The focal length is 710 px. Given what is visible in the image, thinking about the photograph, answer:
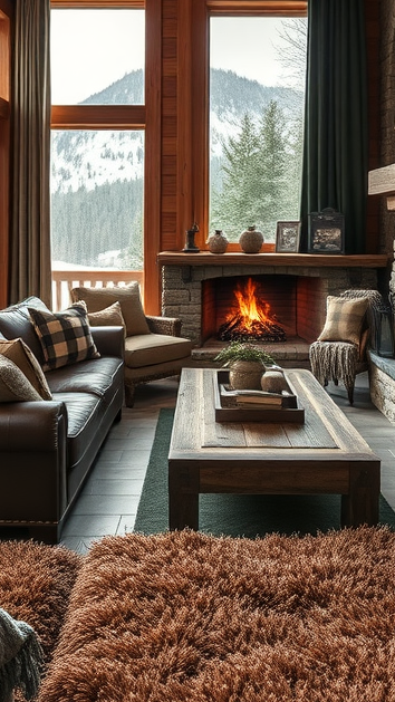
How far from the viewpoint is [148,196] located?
6154 mm

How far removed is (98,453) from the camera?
3.90m

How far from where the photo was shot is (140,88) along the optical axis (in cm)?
614

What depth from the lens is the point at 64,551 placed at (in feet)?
8.52

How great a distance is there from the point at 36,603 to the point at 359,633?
0.99 meters

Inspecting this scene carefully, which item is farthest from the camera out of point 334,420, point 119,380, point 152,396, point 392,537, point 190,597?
point 152,396

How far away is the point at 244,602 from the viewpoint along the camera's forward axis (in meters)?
1.89

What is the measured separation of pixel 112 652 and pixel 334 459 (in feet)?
3.81

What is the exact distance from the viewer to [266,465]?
2.56 metres

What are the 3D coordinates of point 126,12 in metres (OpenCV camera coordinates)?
(-0.63, -3.00, 6.07)

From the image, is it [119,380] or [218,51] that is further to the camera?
[218,51]

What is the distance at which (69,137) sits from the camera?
20.6ft

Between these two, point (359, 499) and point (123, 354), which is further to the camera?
point (123, 354)

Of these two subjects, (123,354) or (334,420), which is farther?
(123,354)

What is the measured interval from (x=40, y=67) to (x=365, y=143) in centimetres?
285

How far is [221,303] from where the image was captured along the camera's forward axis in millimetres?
6440

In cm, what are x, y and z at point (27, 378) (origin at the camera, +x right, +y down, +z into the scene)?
(-70, 11, 297)

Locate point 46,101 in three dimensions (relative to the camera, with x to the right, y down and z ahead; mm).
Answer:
(-1289, -2130, 5905)

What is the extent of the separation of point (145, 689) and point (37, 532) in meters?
1.37

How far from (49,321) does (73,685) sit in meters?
2.80

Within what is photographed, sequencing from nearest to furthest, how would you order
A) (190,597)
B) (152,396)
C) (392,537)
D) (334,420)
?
(190,597), (392,537), (334,420), (152,396)

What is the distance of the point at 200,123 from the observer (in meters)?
6.08

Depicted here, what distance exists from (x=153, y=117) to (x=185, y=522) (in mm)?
4382
